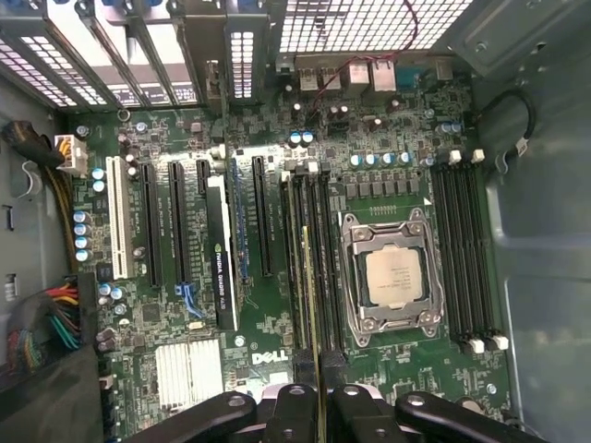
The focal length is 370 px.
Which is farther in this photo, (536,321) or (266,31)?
(536,321)

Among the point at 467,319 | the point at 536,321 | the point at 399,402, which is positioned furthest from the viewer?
the point at 467,319

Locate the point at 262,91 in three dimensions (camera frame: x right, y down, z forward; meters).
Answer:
(-0.024, -0.099, 0.268)

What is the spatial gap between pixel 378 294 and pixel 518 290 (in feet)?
0.36

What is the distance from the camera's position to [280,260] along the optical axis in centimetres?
27.9

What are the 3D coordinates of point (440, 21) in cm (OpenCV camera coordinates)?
(9.3, -13.2, 23.3)

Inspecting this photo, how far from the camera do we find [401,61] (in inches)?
10.86

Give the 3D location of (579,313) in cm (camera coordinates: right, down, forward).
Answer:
(18.0, 5.5, 22.9)

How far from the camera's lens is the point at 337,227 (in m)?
0.29

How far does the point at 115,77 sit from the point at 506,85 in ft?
0.89

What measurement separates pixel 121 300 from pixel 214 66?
174mm

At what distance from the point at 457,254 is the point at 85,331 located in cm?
27.8

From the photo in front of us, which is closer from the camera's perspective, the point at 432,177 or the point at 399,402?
the point at 399,402

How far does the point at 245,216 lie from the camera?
10.97 inches

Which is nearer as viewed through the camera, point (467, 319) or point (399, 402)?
point (399, 402)

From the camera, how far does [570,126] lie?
225 millimetres

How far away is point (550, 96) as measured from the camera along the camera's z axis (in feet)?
0.78

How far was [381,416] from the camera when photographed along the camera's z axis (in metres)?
0.10

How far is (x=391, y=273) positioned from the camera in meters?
0.28

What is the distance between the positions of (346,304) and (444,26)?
205 mm

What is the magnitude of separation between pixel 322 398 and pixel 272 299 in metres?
0.15

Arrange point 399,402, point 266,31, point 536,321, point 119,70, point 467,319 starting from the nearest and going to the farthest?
point 399,402, point 266,31, point 119,70, point 536,321, point 467,319

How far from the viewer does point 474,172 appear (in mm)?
299
